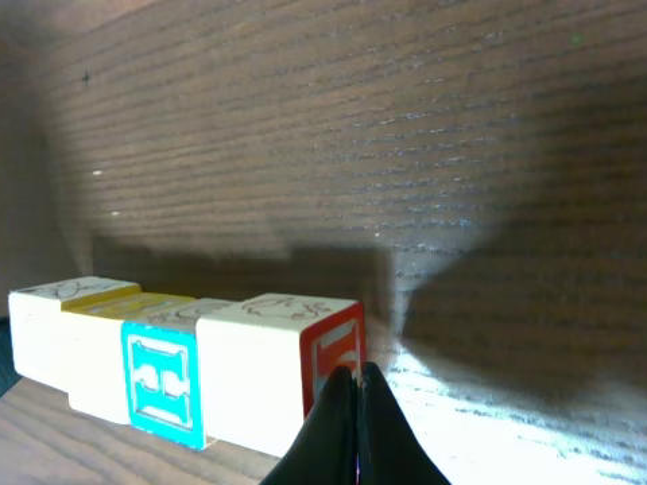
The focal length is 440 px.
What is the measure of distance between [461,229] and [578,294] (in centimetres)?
2.8

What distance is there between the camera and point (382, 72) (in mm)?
106

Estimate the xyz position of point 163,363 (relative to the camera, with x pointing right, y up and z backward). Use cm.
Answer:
(-4.0, -3.0, -11.2)

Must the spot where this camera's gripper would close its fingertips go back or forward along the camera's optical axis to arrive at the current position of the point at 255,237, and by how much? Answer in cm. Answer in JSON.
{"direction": "forward", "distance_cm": 3.7}

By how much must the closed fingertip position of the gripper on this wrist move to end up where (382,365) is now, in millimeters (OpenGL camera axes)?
(10, 2, -19)

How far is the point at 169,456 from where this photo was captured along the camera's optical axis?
16.4 cm

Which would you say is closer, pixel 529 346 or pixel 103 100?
pixel 529 346

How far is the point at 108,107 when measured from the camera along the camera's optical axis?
161 mm

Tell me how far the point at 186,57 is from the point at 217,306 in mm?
78

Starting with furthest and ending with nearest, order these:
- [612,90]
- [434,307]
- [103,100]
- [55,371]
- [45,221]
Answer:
[45,221] > [103,100] > [55,371] > [434,307] > [612,90]

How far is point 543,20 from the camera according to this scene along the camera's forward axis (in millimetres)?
86

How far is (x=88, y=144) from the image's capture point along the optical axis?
170 mm

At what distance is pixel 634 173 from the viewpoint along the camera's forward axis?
8.1cm

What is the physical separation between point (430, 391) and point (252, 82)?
0.318ft

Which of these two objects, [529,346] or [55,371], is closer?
[529,346]

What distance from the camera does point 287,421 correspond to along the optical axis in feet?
0.306

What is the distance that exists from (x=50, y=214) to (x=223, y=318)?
0.127 meters

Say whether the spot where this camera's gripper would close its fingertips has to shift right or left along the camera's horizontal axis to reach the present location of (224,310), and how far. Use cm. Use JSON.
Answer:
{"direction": "left", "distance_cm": 3.0}

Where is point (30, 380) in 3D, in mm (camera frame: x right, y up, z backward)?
(-137, -65, -212)

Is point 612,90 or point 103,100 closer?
point 612,90

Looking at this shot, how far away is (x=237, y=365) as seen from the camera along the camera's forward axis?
0.099 meters

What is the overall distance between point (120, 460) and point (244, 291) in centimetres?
10.3

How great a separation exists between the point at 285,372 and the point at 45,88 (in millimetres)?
163

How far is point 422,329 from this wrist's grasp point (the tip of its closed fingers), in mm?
26

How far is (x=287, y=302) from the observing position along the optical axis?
11.5cm

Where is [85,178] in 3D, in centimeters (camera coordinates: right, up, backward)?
(-9.1, 2.5, -17.2)

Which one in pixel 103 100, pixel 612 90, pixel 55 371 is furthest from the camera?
pixel 103 100
